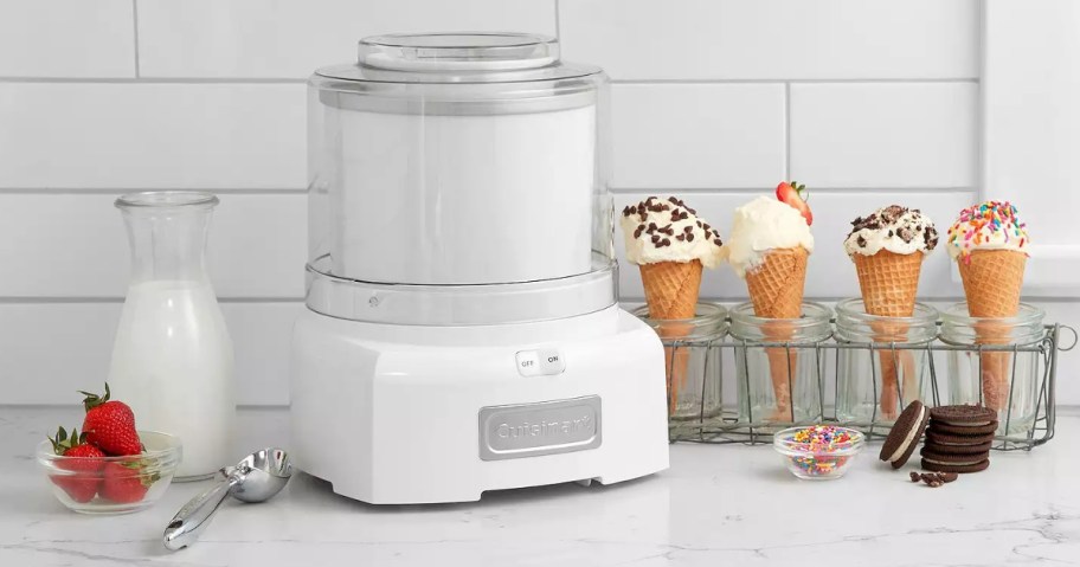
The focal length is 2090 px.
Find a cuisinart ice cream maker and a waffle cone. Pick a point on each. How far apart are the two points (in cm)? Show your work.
Cuisinart ice cream maker: at (465, 278), depth ≈ 127.6 cm
Waffle cone: at (779, 305), depth ≈ 140.2 cm
Difference across the image ≈ 20.7 cm
Depth difference = 140.2 - 127.6 = 12.6 cm
Distance = √(difference across the image² + depth difference²) = √(20.7² + 12.6²) = 24.2 cm
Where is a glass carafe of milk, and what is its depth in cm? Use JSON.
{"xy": [175, 333], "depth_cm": 133.1}
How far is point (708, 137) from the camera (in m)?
1.486
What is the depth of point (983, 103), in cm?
146.3
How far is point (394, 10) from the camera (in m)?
1.476
